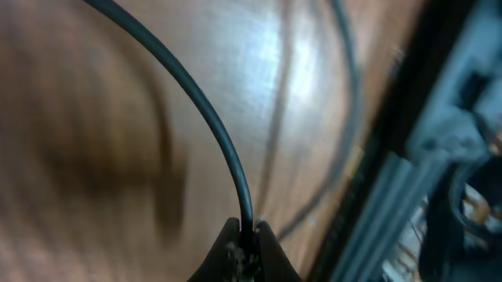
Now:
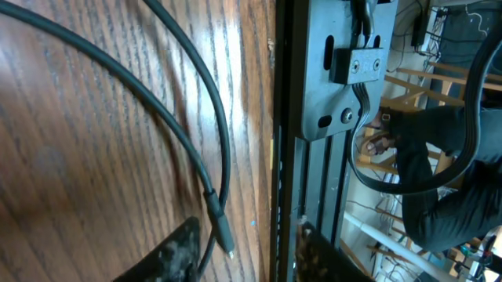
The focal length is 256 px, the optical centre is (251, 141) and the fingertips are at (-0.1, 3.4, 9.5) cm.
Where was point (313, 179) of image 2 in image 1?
[389, 200]
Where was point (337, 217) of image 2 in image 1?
[392, 242]
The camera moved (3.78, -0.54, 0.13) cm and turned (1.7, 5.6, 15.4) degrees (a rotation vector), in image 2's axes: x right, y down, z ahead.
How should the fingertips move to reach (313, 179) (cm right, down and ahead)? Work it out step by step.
In image 1: (389, 200)
Lens distortion: small
Corrected for the turn = (389, 200) rotated by (-1.7, -5.6, -15.4) degrees = (370, 171)
Shift in x = 370 - 313 = 57 px
Pixels from centre = 370 - 251 = 119 px
Depth = (focal length * move right - pixels from centre * move ahead) / shift = (256 * 3.78 - 119 * 0.13) / 57 = (967.68 - 15.47) / 57 = 952.21 / 57 = 16.7 cm
Right of the camera = (x - centre x) * depth / focal length = (313 - 251) * 16.7 / 256 = 4.0 cm
Down from the camera = (y - centre y) * depth / focal length = (179 - 141) * 16.7 / 256 = 2.5 cm
From the fingertips = (right, down, depth) - fingertips = (4.0, 2.5, 16.7) - (-0.1, 3.4, 9.5) = (4.1, -0.9, 7.2) cm
Would closing now pinch that exact spot? no
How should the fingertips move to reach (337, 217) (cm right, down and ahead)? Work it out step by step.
In image 1: (392, 242)
Lens distortion: small
Corrected for the turn = (392, 242) rotated by (-1.7, -5.6, -15.4) degrees = (384, 209)
Shift in x = 384 - 337 = 47 px
Pixels from centre = 384 - 251 = 133 px
Depth = (focal length * move right - pixels from centre * move ahead) / shift = (256 * 3.78 - 133 * 0.13) / 47 = (967.68 - 17.29) / 47 = 950.39 / 47 = 20.2 cm
Right of the camera = (x - centre x) * depth / focal length = (337 - 251) * 20.2 / 256 = 6.8 cm
Down from the camera = (y - centre y) * depth / focal length = (217 - 141) * 20.2 / 256 = 6.0 cm
From the fingertips = (right, down, depth) - fingertips = (6.8, 6.0, 20.2) - (-0.1, 3.4, 9.5) = (6.9, 2.6, 10.7) cm
Would closing now pinch that exact spot? no
